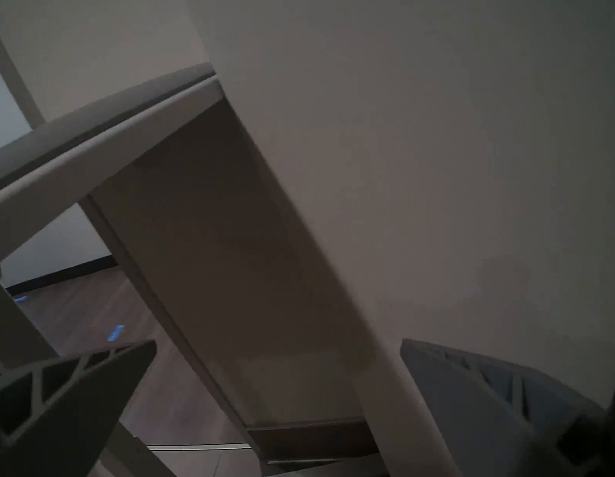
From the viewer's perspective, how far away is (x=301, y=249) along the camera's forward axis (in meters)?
0.367

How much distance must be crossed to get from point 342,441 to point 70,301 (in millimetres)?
2573

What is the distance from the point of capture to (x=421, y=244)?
1.145 ft

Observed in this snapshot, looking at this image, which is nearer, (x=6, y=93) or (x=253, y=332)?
(x=253, y=332)

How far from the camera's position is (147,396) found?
4.931 feet

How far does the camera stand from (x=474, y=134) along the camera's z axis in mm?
293

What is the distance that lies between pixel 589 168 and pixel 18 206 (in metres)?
0.379

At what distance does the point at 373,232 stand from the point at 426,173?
70mm

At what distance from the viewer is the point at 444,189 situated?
12.58 inches

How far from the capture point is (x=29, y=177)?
0.388 ft

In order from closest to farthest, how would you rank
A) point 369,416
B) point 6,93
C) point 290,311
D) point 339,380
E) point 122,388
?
point 122,388, point 369,416, point 290,311, point 339,380, point 6,93

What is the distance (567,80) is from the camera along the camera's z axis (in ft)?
0.865

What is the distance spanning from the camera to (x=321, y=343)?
805 millimetres

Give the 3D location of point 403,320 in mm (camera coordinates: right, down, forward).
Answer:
(103, 86, 398)

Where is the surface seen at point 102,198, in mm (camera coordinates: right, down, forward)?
(-388, -77, 675)

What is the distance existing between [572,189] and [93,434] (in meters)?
0.365

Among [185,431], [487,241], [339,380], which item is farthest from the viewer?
[185,431]

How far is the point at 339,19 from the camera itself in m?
0.261

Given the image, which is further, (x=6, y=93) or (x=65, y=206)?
(x=6, y=93)

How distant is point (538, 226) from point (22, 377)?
1.216ft

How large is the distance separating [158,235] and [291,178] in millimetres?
471

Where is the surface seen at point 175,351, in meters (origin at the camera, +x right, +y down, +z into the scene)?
(-0.614, 0.535, 1.698)

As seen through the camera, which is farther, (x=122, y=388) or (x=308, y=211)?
(x=308, y=211)
